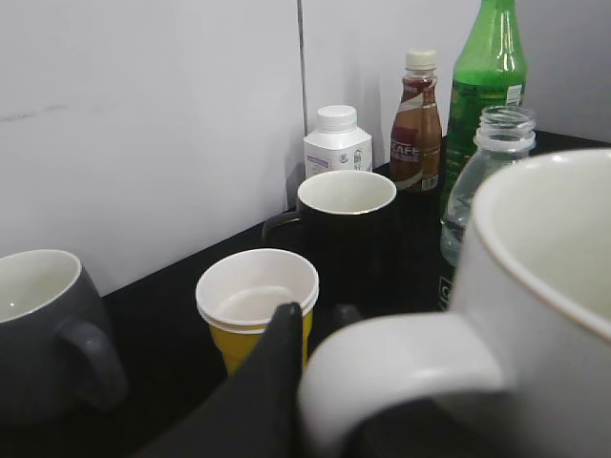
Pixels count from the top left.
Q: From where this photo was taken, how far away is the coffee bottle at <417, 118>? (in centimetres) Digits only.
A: 47.3
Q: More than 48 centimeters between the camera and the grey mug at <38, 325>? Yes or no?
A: no
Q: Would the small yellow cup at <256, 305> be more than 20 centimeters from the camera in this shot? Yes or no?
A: yes
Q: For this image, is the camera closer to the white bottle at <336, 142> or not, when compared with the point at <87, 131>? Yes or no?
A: no
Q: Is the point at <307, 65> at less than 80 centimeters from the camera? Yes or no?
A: yes
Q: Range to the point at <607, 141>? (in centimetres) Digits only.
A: 61.1
